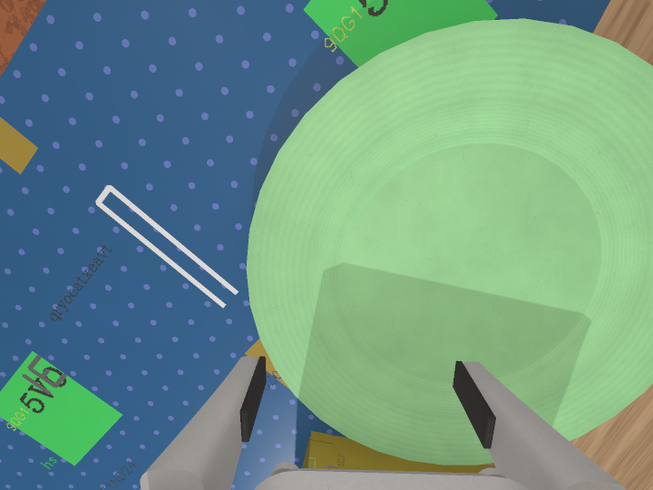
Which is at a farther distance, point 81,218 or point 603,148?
point 81,218

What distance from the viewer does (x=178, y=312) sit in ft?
0.739

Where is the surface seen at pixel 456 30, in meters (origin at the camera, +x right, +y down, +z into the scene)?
(0.062, -0.103, 0.164)

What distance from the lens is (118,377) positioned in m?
0.240

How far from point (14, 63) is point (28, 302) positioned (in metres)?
0.144

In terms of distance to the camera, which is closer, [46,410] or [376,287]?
[376,287]

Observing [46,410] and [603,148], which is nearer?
[603,148]

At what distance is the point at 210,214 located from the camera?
20.7cm

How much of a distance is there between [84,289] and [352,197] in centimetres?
18.2

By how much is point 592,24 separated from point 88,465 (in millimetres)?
432

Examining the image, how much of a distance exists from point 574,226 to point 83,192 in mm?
290

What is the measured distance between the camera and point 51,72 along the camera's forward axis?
0.618 ft

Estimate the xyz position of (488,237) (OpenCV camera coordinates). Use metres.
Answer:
(0.095, -0.005, 0.202)

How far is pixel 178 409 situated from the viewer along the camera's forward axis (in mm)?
246

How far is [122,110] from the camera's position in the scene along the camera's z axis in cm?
19.3

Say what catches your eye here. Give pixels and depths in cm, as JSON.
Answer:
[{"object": "plate", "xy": [463, 237], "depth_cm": 20.2}]

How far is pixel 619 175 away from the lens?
0.186 m

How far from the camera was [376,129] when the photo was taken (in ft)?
0.594
